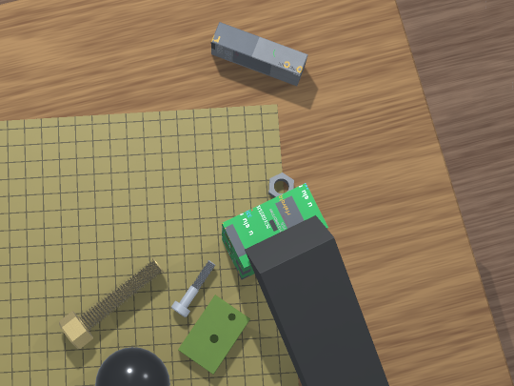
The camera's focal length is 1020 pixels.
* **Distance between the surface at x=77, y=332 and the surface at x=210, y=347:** 5 inches
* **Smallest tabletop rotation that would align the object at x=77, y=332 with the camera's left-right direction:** 39 deg
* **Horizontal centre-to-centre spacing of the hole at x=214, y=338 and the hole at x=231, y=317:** 1 inch
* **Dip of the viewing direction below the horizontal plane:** 80 deg
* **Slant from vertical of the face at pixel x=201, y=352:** 90 deg
